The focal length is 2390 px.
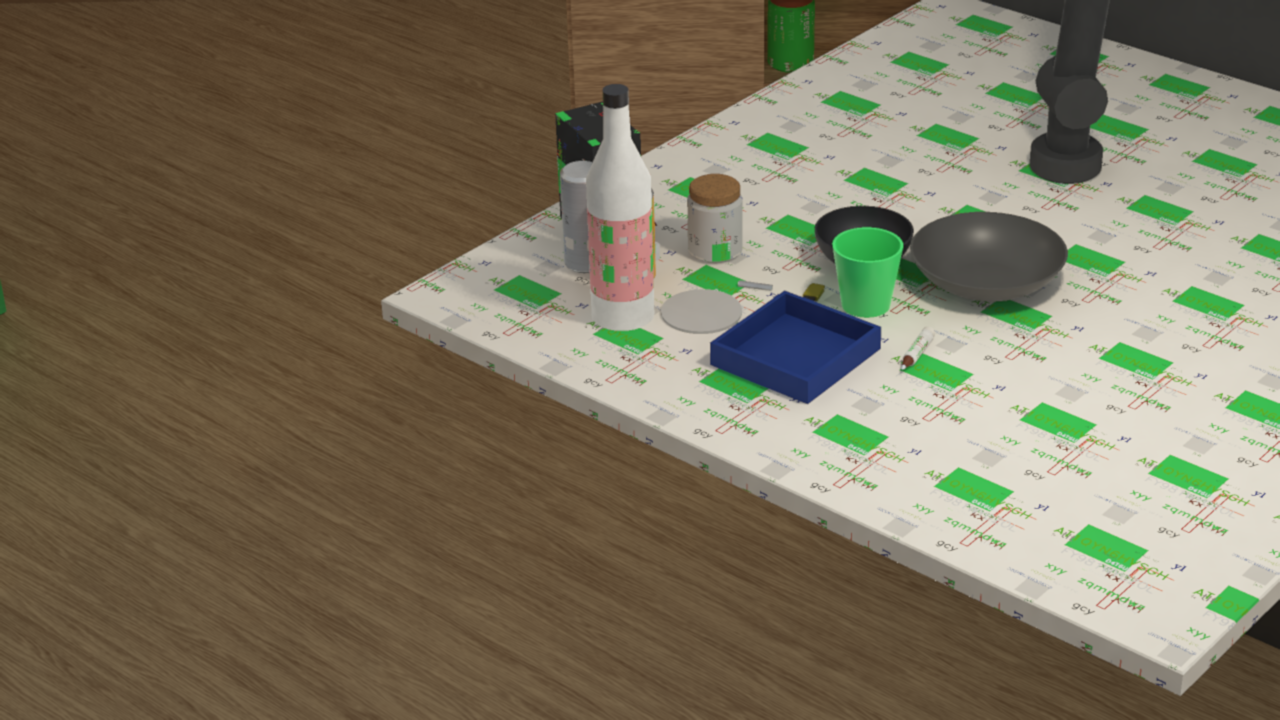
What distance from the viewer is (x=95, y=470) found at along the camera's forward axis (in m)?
4.301

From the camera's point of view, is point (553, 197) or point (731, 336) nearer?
point (731, 336)

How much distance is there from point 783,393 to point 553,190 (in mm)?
2469

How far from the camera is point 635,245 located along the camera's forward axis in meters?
2.809

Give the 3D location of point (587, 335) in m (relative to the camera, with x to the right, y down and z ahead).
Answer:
(-0.063, -0.029, 2.859)

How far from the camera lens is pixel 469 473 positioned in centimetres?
426.3

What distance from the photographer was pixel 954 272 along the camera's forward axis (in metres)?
2.954

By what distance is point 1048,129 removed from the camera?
123.91 inches

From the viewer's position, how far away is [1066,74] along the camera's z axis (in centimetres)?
308.7

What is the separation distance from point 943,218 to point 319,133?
268.0 cm

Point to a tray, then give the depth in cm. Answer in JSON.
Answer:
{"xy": [795, 346], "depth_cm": 282.1}

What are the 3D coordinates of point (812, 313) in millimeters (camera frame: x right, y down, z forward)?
(206, -55, 2855)

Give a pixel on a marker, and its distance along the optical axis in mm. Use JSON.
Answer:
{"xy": [918, 346], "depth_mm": 2792}

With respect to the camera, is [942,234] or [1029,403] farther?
[942,234]

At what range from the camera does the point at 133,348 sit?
464.8cm

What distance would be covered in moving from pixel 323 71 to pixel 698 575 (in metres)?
2.155

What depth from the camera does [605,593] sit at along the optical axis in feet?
12.998

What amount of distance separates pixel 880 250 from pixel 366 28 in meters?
3.209

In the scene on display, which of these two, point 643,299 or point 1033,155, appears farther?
point 1033,155
